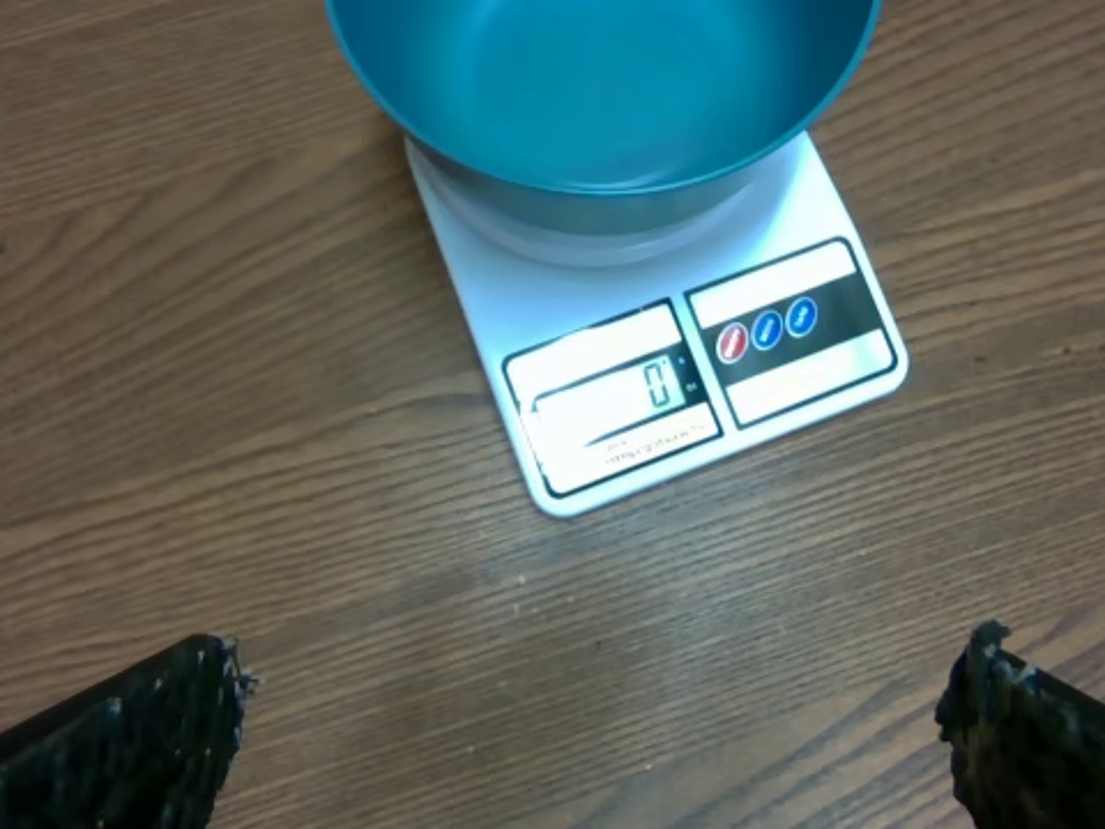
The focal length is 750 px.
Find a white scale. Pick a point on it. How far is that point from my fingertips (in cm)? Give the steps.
Where the fingertips would meet: at (596, 680), depth ≈ 9.5 cm
White scale: at (689, 337), depth ≈ 28.0 cm
Forward = object depth - fingertip depth = 28.0 - 9.5 = 18.5 cm
Right of the fingertips ≈ 3.3 cm
Down from the fingertips ≈ -6.3 cm
Straight-line distance = √(forward² + right² + down²) = √(18.5² + 3.3² + (-6.3)²) = 19.8 cm
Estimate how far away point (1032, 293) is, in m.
0.307
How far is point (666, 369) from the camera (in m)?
0.278
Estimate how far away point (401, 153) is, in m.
0.318
